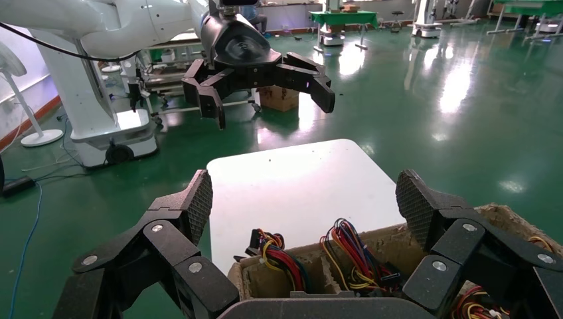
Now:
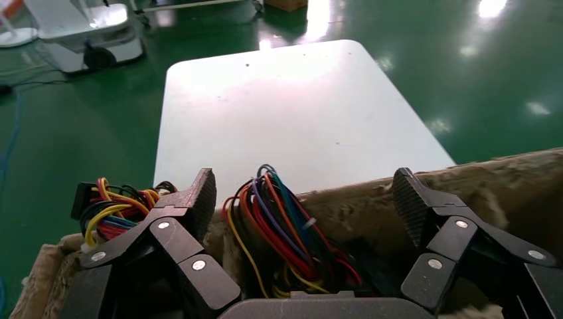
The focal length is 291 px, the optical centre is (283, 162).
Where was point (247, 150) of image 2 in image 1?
[282, 226]
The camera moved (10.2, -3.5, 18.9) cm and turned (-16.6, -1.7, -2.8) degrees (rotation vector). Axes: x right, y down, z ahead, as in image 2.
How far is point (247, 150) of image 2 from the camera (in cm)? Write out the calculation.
Same point in image 1: (282, 226)
Lens distortion: small
With the camera's turn undone = (282, 226) rotated by (16.6, 1.7, 2.8) degrees = (290, 141)
Shift in x = 290 - 247 = 43 px
Pixels from centre = 290 - 283 = 7 px
Depth = (focal length × move right - pixels from centre × move ahead) / shift = (291 × 10.2 - 7 × 18.9) / 43 = (2968.2 - 132.3) / 43 = 2835.9 / 43 = 66.0 cm
